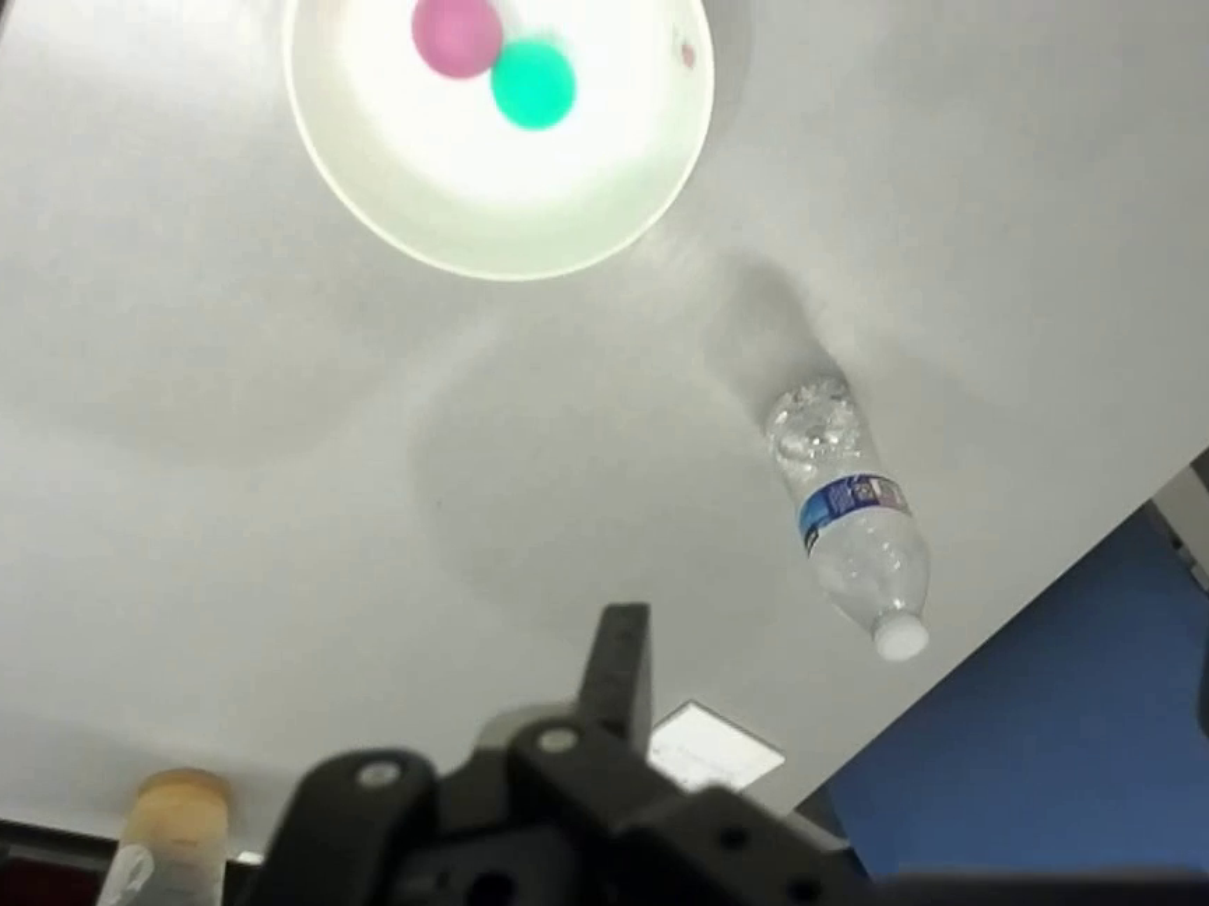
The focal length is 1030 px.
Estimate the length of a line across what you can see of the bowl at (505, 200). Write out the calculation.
Actual size ≈ 17.3 cm
Opposite edges: (302, 140), (703, 140)
Apparent size = 703 - 302 = 401 px
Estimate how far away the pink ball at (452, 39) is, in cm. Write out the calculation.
Actual size ≈ 3.8 cm
Opposite edges: (414, 39), (502, 39)
Apparent size = 502 - 414 = 88 px
Distance = focal length × actual size / apparent size = 1030 × 3.8 / 88 = 44.5 cm
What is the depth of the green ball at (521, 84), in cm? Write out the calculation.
Actual size ≈ 3.8 cm
Opposite edges: (491, 84), (575, 84)
Apparent size = 575 - 491 = 84 px
Distance = focal length × actual size / apparent size = 1030 × 3.8 / 84 = 46.6 cm
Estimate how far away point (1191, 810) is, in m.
0.951
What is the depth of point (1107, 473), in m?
0.779
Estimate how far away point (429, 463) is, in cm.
64.5
